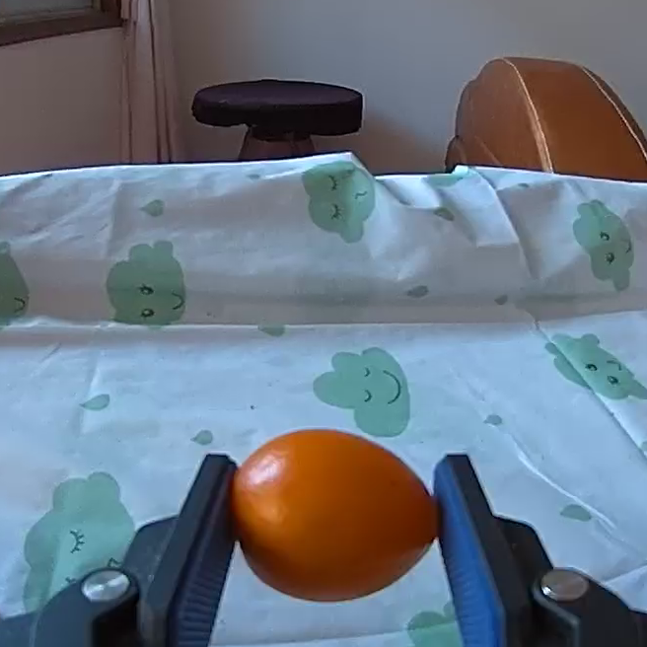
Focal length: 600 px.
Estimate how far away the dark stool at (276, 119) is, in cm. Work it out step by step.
Physical span ≈ 55.0 cm
Edges: (195, 119), (360, 119)
Apparent span = 360 − 195 = 165 px
Distance from the camera = focal length × physical span / apparent span = 600 × 55.0 / 165 = 200.0 cm
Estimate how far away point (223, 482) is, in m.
0.108
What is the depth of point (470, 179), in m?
0.385
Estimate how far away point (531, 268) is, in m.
0.348
